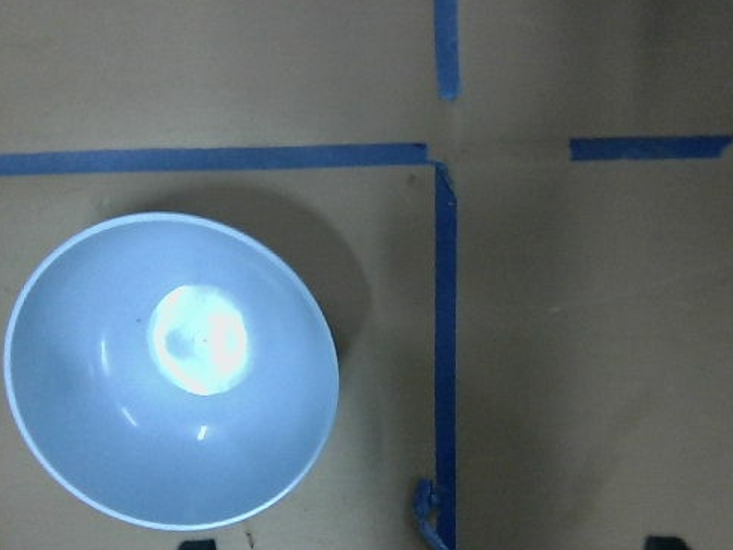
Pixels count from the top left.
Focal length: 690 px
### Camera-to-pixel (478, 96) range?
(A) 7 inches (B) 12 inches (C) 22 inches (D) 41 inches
B

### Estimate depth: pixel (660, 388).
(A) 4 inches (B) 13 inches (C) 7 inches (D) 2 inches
B

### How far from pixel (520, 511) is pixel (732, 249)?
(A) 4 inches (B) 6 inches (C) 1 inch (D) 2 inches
B

